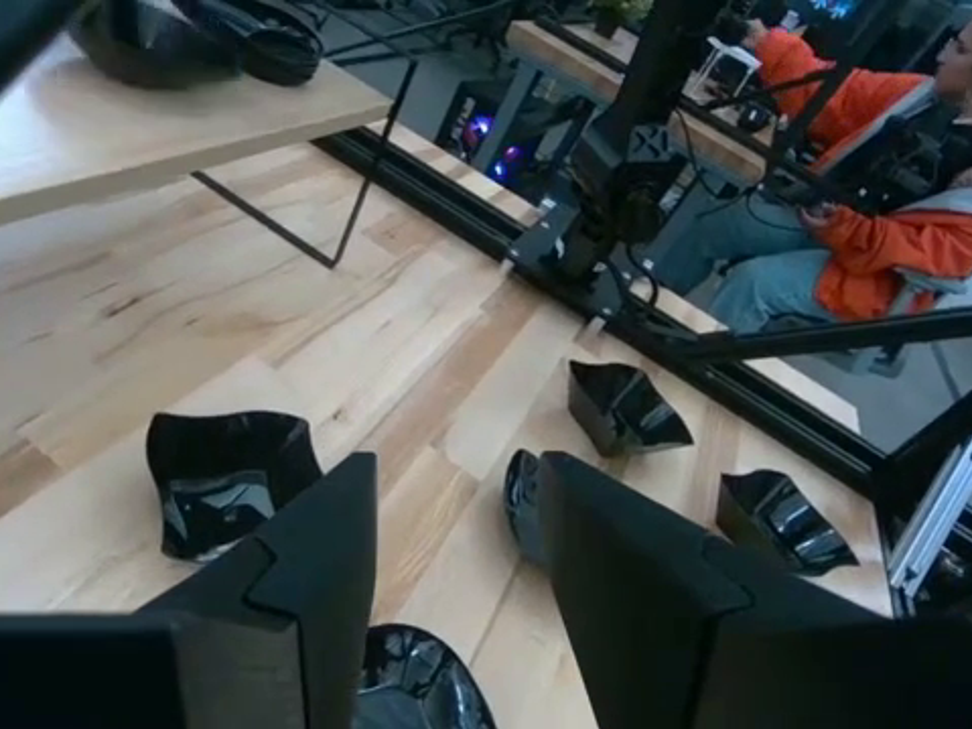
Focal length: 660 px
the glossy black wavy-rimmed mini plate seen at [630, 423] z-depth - 51.2 cm
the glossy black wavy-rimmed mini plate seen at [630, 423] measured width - 8.5 cm
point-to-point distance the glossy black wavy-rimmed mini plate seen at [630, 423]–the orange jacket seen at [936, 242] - 179.1 cm
